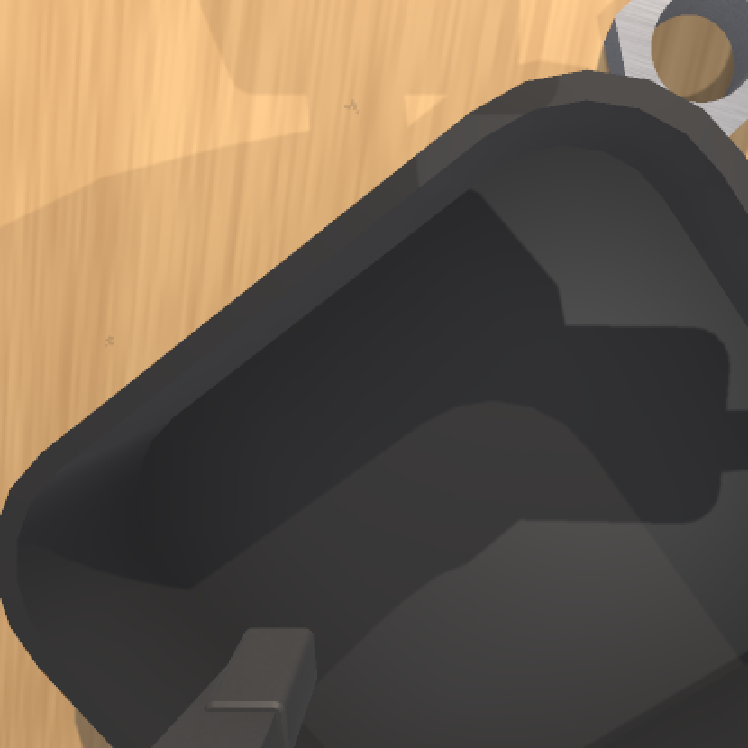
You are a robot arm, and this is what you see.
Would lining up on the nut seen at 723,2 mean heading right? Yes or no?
Yes
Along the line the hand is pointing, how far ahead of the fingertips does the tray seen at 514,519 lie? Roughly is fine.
71 mm
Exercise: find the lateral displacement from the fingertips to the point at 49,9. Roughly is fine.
106 mm left
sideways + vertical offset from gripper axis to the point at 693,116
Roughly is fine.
24 mm right, then 76 mm up
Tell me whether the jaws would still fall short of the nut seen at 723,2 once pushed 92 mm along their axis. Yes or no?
No
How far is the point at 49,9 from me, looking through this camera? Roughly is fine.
156 mm
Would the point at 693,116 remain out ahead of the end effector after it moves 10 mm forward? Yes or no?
Yes
